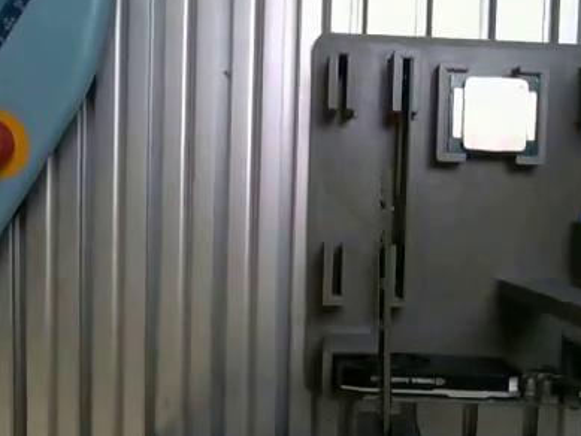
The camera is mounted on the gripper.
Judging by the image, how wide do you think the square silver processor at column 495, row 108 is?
In reality, the square silver processor at column 495, row 108 is 4.9 centimeters wide.
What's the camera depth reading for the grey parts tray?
The estimated depth of the grey parts tray from the camera is 35.7 centimeters.
